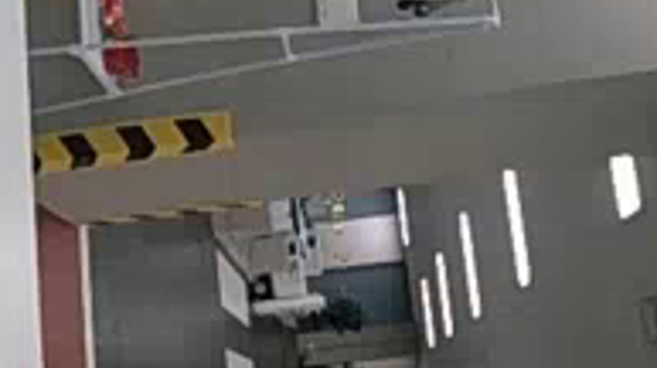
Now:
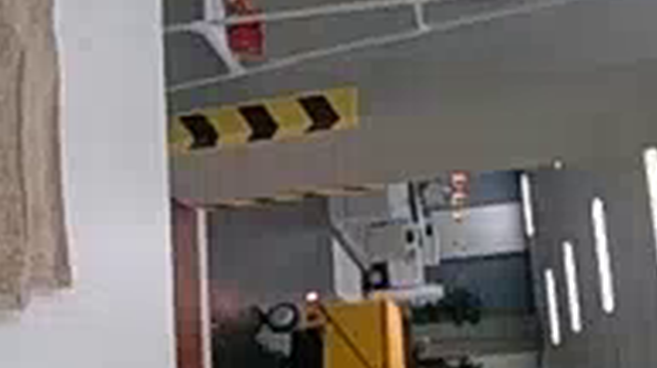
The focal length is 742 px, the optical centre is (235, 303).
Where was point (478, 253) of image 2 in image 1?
[358, 264]
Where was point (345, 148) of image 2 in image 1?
[220, 168]
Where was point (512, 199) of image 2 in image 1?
[388, 212]
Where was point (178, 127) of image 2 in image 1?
[58, 146]
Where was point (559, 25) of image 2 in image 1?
[413, 59]
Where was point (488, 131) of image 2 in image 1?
[354, 153]
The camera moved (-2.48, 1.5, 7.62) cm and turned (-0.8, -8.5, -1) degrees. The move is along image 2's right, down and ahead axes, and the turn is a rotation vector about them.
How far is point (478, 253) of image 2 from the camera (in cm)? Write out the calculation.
Match in image 1: (358, 264)
Lens distortion: small
Corrected for the turn = (358, 264) rotated by (0.8, 8.5, 1) degrees = (476, 255)
Disparity in x = 476 - 478 = -2 px, too small to triangulate
Estimated depth: about 1153.4 cm
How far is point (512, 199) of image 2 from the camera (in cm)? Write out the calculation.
Match in image 1: (388, 212)
Lens distortion: small
Corrected for the turn = (388, 212) rotated by (0.8, 8.5, 1) degrees = (509, 201)
Disparity in x = 509 - 512 = -3 px, too small to triangulate
Estimated depth: about 1145.5 cm
